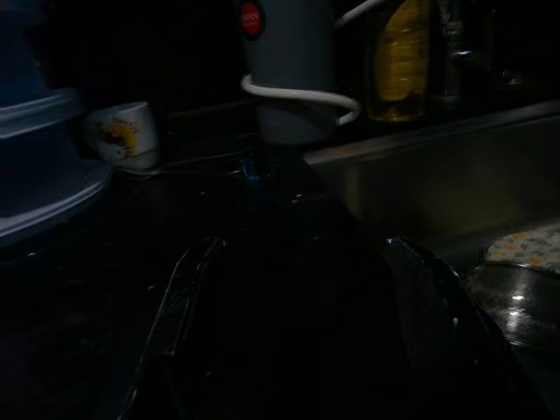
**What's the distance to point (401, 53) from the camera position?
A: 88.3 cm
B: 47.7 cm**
B

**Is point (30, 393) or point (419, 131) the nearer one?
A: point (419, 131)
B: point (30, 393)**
B

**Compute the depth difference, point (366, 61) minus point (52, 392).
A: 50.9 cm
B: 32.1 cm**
B

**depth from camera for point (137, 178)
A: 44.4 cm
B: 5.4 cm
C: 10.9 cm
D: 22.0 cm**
A

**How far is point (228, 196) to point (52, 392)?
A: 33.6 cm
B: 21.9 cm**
B

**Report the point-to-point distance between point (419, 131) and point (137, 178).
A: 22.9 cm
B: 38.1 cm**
B

